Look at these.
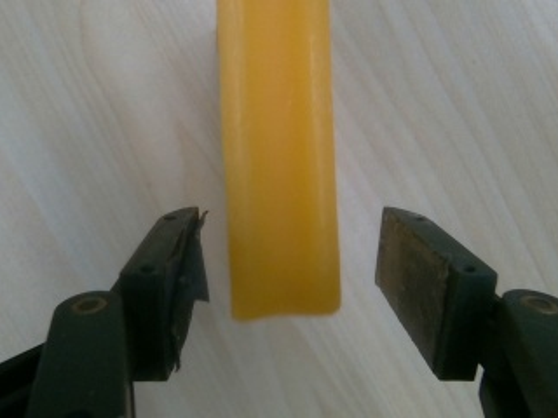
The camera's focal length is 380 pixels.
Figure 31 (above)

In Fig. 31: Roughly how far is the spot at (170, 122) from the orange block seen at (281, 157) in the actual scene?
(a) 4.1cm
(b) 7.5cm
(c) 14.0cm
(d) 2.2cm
b
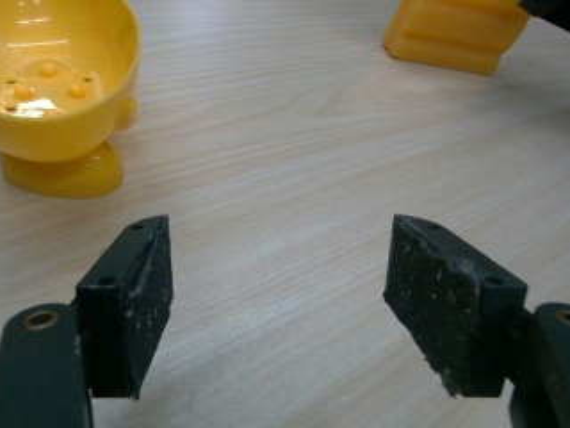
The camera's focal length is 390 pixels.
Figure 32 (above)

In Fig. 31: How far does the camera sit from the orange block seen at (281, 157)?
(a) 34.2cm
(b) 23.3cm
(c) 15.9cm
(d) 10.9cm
d
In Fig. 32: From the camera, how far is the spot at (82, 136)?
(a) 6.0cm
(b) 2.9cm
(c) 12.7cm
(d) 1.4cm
c
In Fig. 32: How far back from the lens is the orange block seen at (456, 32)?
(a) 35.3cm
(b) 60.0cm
a
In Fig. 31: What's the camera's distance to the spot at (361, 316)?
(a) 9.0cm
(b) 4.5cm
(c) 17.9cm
c
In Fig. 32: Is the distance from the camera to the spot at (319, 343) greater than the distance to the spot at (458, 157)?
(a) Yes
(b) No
b
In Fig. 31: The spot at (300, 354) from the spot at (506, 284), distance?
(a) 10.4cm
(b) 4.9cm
a
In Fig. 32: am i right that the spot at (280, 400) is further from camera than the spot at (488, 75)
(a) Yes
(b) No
b
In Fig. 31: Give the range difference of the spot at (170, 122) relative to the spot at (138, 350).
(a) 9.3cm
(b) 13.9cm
a
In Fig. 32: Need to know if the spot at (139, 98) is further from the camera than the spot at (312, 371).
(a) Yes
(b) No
a
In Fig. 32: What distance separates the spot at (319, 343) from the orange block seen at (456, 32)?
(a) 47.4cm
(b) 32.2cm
b
